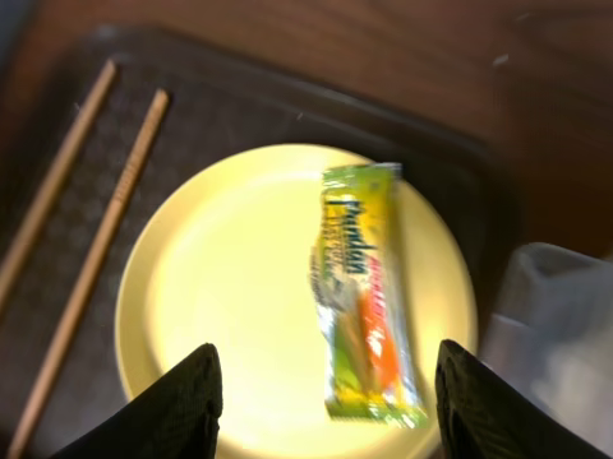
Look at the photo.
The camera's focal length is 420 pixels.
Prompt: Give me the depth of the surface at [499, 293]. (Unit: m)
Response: 0.217 metres, roughly.

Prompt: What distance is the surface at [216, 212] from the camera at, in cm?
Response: Estimated at 24.1 centimetres.

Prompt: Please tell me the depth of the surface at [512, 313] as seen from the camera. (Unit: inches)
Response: Looks like 8.5 inches.

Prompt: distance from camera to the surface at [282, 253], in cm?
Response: Depth: 23.7 centimetres.

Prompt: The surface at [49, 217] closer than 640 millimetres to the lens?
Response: yes

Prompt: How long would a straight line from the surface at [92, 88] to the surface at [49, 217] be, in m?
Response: That's roughly 0.086 metres.

